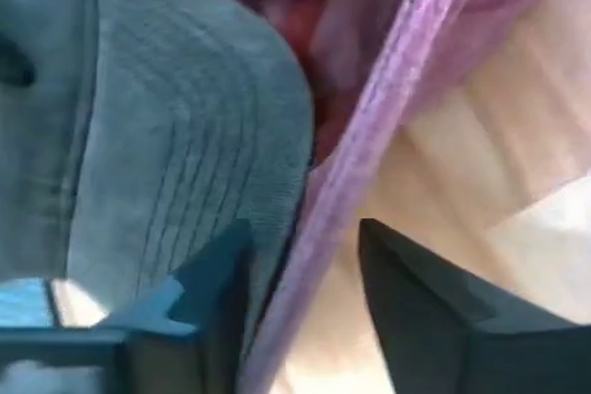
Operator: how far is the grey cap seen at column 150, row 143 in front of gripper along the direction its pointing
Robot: Around 1.0 in
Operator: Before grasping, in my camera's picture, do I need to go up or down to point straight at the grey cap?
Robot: Up
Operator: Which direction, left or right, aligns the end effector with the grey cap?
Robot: Left
